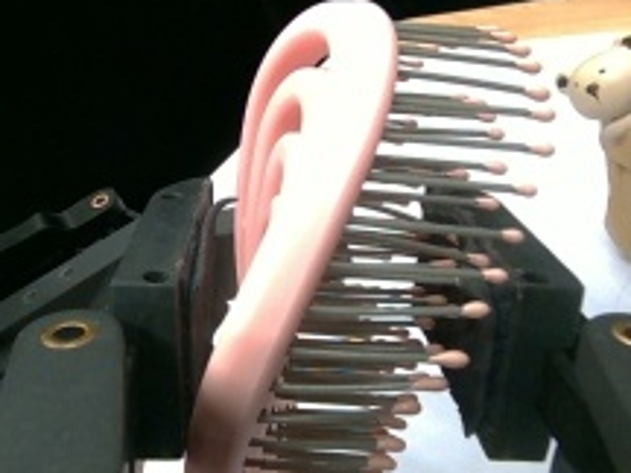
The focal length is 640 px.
The actual distance between point [273, 343] and point [267, 413] is close to 0.011 meters.
When point [273, 343] and point [59, 7] are compared by camera distance, the farther is point [59, 7].
Between point [229, 89] and point [24, 235], the more distant from the lens is point [229, 89].
The z-distance from the camera to point [267, 413] is 0.081 meters.
